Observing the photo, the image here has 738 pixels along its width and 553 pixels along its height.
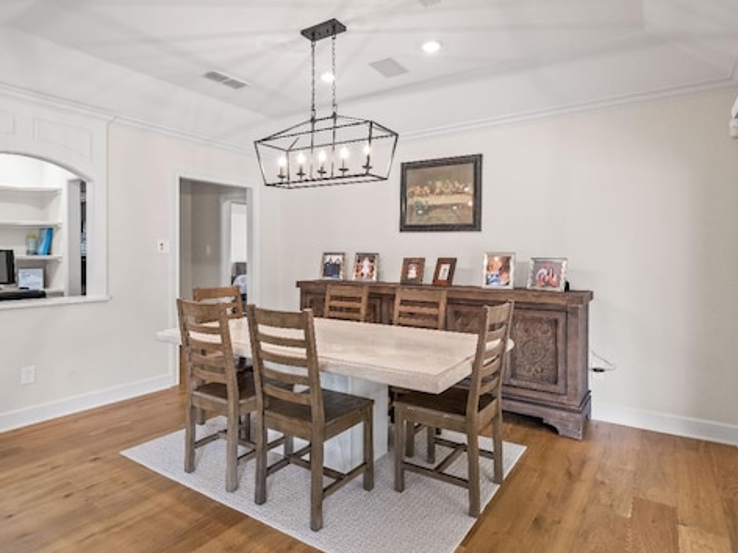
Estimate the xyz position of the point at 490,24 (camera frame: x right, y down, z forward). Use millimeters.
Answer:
(705, -1467, 2657)

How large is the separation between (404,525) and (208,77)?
3.34 meters

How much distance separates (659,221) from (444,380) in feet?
7.59

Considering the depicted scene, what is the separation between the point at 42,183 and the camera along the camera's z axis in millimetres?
4718

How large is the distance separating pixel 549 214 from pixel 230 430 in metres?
2.82

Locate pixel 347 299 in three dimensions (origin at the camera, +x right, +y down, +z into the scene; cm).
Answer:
(-17, 19, 395)

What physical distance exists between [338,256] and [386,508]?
2832mm

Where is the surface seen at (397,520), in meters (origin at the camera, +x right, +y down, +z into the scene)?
(0.14, 1.16, 2.26)

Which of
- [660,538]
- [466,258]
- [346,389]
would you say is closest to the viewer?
[660,538]

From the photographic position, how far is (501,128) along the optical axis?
390 centimetres

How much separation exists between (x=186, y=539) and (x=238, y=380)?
0.85 metres

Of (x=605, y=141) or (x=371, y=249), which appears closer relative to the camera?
(x=605, y=141)

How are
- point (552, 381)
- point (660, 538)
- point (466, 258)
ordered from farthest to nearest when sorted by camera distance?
1. point (466, 258)
2. point (552, 381)
3. point (660, 538)

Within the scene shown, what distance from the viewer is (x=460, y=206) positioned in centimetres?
413

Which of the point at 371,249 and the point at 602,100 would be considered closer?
the point at 602,100

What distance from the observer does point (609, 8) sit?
2467 mm

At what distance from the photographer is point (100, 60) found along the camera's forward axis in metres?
3.21

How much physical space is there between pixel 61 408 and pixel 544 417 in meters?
3.60

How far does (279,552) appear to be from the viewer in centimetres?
204

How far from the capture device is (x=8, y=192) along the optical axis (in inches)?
181

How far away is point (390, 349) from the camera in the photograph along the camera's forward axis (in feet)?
8.15

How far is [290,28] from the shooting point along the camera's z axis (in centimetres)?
276

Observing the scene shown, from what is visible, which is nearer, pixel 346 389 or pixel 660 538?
pixel 660 538
